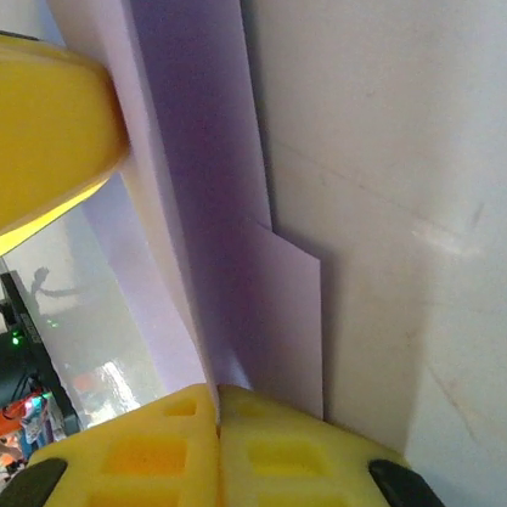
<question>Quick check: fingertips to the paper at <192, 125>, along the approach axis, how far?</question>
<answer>0.8 centimeters</answer>
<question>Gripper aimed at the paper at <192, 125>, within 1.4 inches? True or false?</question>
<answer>false</answer>
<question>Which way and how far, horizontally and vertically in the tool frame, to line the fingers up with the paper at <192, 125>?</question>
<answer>left: 0.5 centimeters and up: 5.3 centimeters</answer>
